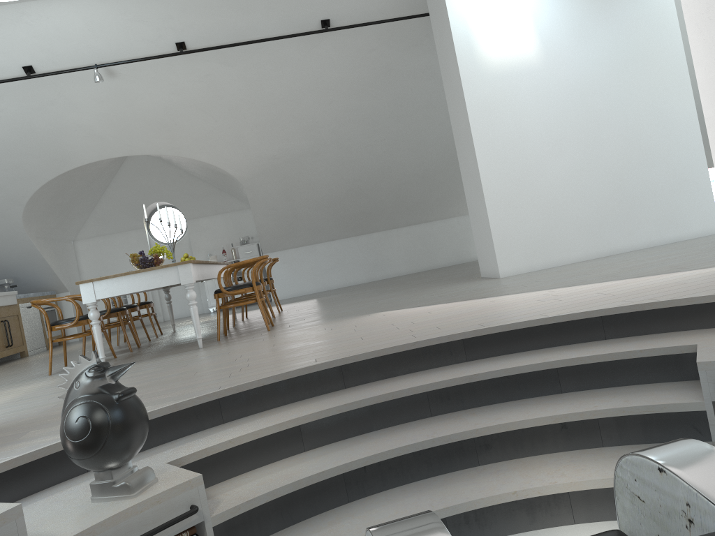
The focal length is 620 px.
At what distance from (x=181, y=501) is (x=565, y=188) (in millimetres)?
5714

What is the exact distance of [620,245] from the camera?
6982 millimetres

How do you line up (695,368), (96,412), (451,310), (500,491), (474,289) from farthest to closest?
(474,289) → (451,310) → (695,368) → (500,491) → (96,412)

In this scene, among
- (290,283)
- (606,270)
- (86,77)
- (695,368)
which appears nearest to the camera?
(695,368)

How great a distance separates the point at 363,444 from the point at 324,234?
8.69 meters

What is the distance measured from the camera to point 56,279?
10.9m

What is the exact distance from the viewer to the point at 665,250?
631 centimetres

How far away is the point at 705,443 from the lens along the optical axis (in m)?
1.45

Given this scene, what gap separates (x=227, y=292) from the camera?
5.91 metres

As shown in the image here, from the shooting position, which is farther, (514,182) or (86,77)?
(86,77)

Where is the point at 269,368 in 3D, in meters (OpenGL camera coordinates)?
(-0.52, -0.70, -3.63)

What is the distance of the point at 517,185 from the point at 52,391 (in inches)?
196

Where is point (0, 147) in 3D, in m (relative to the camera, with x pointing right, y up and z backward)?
(-4.94, 1.41, -8.56)

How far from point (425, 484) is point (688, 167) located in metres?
5.88

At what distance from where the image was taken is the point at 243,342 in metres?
5.40

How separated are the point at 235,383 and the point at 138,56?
5994 millimetres

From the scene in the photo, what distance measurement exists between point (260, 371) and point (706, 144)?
37.5ft

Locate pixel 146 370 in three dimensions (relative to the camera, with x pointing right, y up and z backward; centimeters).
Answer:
(-161, -92, -470)

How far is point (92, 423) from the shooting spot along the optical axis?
7.46ft

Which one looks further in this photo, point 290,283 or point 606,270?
point 290,283

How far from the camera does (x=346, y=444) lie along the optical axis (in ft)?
9.95

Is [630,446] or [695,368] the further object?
[695,368]

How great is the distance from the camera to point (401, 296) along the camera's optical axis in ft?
23.0
